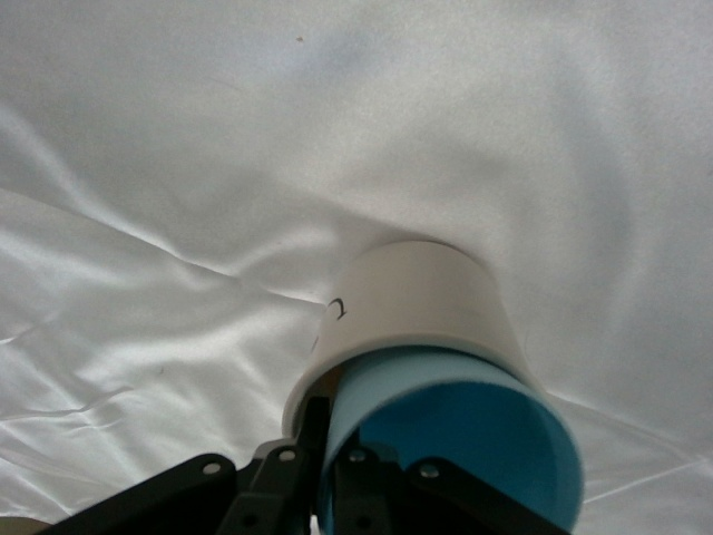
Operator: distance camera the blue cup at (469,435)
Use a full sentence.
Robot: By my estimate, the blue cup at (469,435) is 7.0 inches from the camera.
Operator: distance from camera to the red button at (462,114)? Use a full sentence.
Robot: I can't tell, because I don't see any red button.
